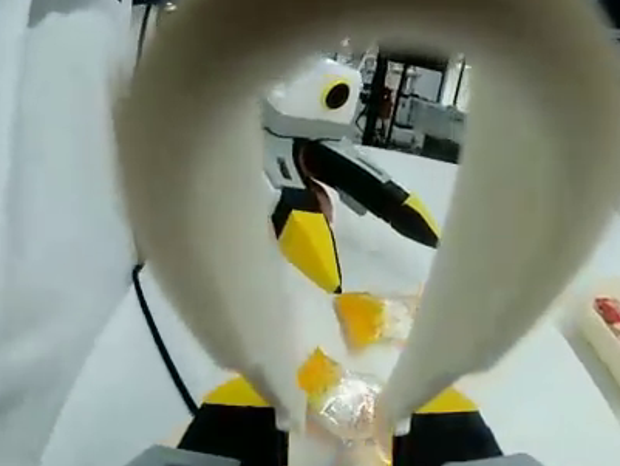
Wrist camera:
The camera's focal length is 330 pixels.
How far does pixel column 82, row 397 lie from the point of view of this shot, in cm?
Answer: about 11.8 cm
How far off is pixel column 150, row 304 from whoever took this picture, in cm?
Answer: about 19.1 cm
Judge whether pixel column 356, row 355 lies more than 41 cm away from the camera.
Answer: no
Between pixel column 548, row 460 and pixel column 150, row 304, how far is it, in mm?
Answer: about 259 mm
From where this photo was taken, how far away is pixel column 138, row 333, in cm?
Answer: about 16.7 cm
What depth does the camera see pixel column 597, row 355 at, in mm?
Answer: about 183 mm
